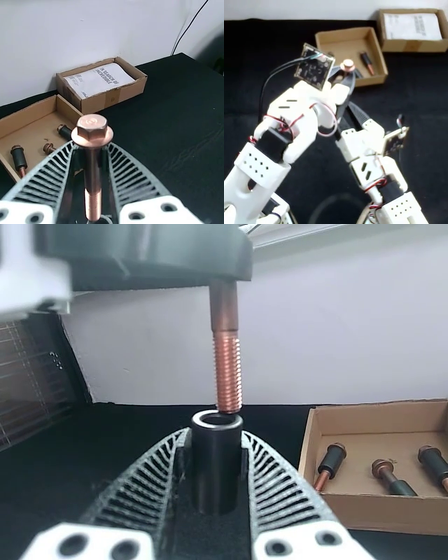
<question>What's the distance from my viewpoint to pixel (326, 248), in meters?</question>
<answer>~0.40 m</answer>
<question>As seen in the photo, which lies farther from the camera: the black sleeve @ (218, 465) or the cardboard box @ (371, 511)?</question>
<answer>the cardboard box</answer>
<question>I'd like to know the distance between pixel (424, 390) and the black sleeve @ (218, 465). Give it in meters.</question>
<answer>~0.39 m</answer>
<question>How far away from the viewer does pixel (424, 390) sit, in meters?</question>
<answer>~0.41 m</answer>
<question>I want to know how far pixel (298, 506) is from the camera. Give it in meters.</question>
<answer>~0.09 m</answer>
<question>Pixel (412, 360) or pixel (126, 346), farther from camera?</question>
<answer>pixel (126, 346)</answer>
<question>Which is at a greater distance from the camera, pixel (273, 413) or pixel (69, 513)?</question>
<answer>pixel (273, 413)</answer>
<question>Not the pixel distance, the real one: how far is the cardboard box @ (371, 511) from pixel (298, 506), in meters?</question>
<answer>~0.20 m</answer>
